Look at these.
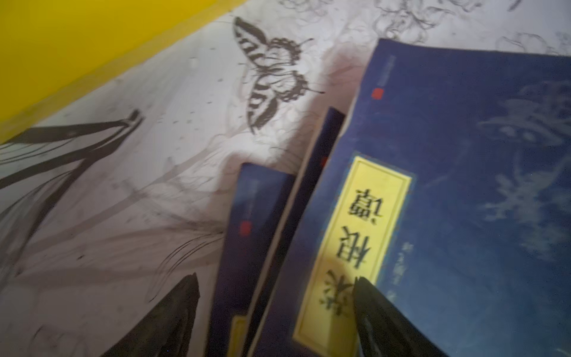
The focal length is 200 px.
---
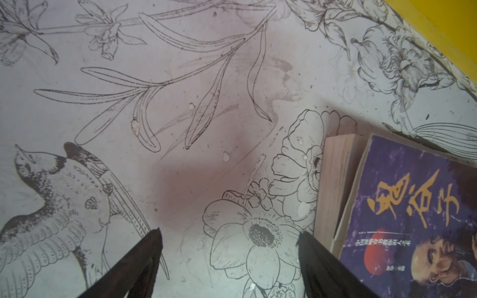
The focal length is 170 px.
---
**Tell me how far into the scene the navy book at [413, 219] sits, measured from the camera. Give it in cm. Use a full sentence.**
Relative to the camera, the navy book at [413, 219] sits at a depth of 14.3 cm.

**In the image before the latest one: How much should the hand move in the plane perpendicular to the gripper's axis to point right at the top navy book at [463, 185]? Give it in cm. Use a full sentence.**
Centering the claw on the top navy book at [463, 185] means moving it 9.8 cm right and 3.7 cm up.

